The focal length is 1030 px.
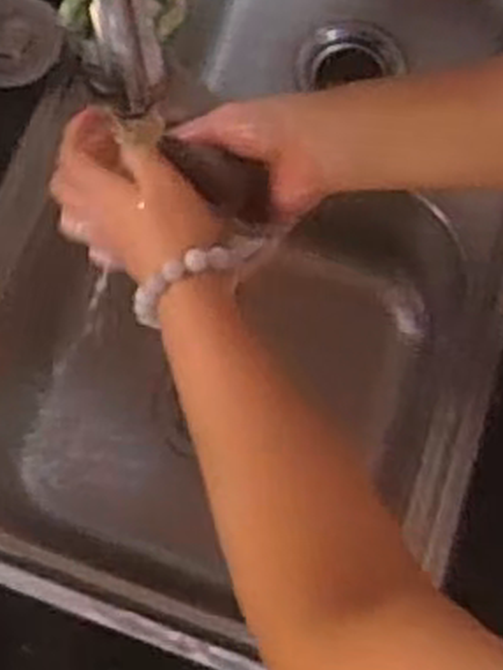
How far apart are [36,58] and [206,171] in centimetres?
24.2

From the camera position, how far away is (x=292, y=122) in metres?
0.58

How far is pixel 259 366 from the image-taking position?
20.99 inches

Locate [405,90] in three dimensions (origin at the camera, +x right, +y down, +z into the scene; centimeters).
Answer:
(8.4, -13.3, 55.2)

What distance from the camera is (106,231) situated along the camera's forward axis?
61.2 cm

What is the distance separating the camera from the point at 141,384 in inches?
36.07

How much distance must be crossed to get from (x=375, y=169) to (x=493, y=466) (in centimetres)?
23.0

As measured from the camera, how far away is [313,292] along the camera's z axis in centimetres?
91.3

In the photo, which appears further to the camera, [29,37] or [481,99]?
[29,37]

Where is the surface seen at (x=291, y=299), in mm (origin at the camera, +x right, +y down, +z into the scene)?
(35, -32, 913)

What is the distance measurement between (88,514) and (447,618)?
19.51 inches

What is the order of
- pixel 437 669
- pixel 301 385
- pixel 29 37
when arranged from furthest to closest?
pixel 301 385
pixel 29 37
pixel 437 669

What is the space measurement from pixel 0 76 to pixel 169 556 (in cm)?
42.2

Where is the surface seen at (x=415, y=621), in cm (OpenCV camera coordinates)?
(6.5, 11.4, 43.1)

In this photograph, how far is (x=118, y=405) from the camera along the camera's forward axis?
924 mm

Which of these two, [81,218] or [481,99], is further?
[81,218]

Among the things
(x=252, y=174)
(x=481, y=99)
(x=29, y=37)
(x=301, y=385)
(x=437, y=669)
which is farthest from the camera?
(x=301, y=385)

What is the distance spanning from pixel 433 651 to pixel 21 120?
53.5 centimetres

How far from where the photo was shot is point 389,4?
101.8 centimetres

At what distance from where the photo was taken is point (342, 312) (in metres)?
0.91

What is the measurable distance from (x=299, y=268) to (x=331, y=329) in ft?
0.20

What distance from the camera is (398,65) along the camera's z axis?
102.0 cm
